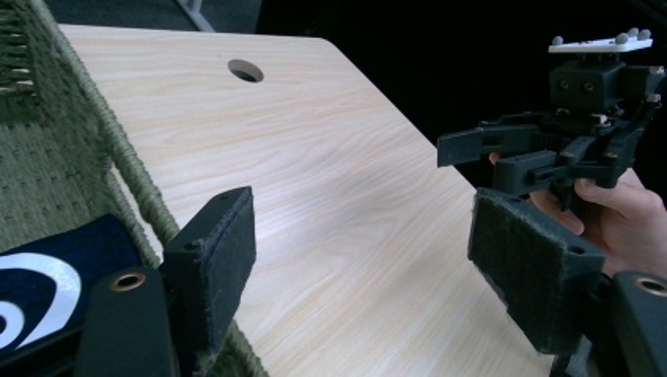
Prompt: In this photo, does pixel (521,217) lie less than 150 mm from the point the shot was taken from? Yes or no?
Response: yes

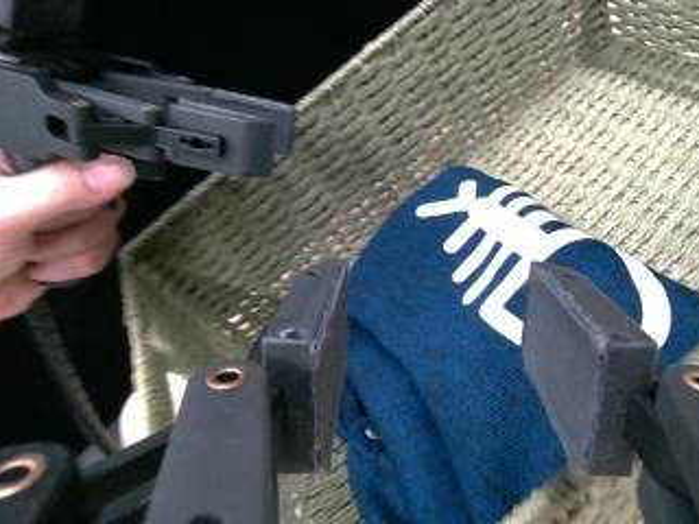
Prompt: In this photo, does pixel (676,420) lie less than 90 mm from the point the shot was taken from? Yes or no?
Response: yes

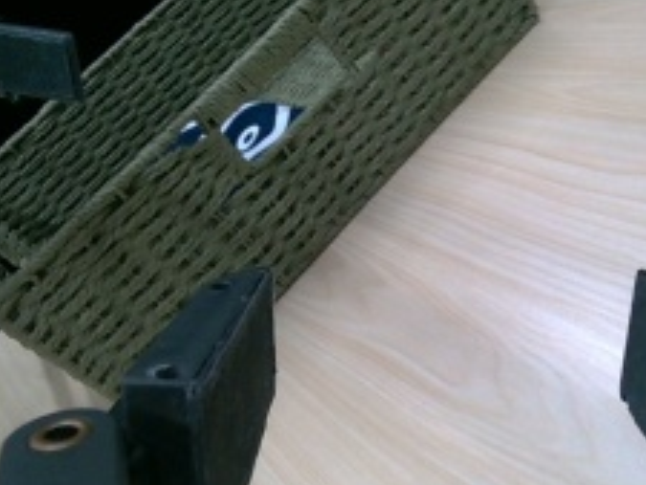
Prompt: In this photo, does pixel (446,228) lie less than 600 mm from the point the shot was taken from? Yes or no?
Response: yes

